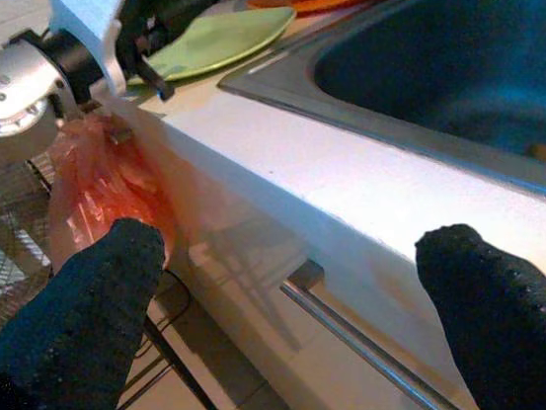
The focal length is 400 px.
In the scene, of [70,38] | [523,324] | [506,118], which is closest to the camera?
[523,324]

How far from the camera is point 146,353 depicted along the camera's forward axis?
954mm

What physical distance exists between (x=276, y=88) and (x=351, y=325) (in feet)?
0.66

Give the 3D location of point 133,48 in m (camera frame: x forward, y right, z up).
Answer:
(0.334, -0.121, 0.135)

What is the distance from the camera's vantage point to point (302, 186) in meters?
0.23

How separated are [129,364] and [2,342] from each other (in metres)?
0.03

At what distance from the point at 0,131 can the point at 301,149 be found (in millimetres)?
195

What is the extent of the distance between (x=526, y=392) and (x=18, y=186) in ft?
2.22

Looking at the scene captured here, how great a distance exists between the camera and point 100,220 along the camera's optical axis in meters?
0.53

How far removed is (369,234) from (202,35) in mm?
419

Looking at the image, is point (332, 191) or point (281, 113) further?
point (281, 113)

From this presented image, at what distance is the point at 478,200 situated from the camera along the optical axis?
7.54 inches

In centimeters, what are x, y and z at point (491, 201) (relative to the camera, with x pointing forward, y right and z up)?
(18.9, 10.4, 0.2)

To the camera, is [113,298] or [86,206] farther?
[86,206]

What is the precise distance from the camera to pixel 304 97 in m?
0.32

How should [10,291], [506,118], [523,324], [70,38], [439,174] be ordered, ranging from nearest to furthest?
1. [523,324]
2. [439,174]
3. [70,38]
4. [506,118]
5. [10,291]

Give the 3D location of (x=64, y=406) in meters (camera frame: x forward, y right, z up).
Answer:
(0.060, -0.032, -0.031)

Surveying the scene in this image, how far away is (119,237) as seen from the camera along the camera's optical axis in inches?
3.39

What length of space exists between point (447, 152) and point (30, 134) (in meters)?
0.27

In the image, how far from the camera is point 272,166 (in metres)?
0.26

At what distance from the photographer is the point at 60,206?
0.52 metres

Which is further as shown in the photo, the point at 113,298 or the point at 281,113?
the point at 281,113

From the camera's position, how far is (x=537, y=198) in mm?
183
